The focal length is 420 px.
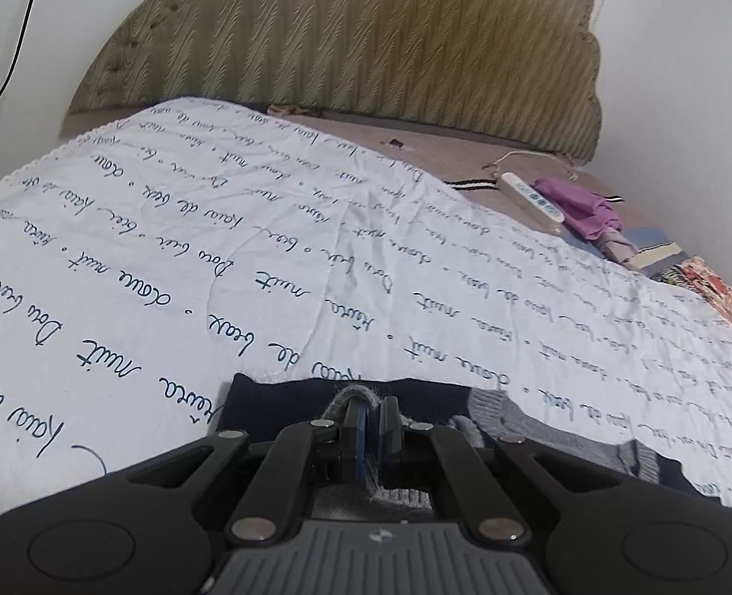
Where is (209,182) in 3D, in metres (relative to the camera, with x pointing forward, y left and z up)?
(0.433, 0.174, 0.128)

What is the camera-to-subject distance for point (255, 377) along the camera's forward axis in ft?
0.874

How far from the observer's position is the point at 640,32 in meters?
1.425

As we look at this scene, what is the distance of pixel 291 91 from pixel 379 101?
24.7cm

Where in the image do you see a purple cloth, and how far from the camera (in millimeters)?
(582,205), 898 millimeters

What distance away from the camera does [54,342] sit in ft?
0.720

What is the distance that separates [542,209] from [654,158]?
1.448 metres

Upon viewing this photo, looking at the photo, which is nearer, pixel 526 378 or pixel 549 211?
pixel 526 378

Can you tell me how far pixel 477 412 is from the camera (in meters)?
0.297

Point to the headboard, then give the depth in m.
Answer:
(384, 41), 0.864 m

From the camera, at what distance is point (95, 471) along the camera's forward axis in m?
0.177

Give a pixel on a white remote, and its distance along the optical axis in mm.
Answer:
(531, 197), 872 mm

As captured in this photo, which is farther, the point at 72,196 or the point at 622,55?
the point at 622,55

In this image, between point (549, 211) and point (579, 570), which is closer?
point (579, 570)

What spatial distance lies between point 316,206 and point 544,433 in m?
0.331

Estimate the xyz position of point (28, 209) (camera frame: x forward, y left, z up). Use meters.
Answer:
(0.293, 0.315, 0.084)

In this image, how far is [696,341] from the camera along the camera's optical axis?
0.557m

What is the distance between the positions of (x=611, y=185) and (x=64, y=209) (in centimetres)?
226.4

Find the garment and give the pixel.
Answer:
(543, 432)

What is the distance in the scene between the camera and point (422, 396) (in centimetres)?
29.2

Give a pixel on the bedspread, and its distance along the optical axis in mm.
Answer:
[158, 268], 308 mm

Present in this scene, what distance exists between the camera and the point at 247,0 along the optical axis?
2.086ft
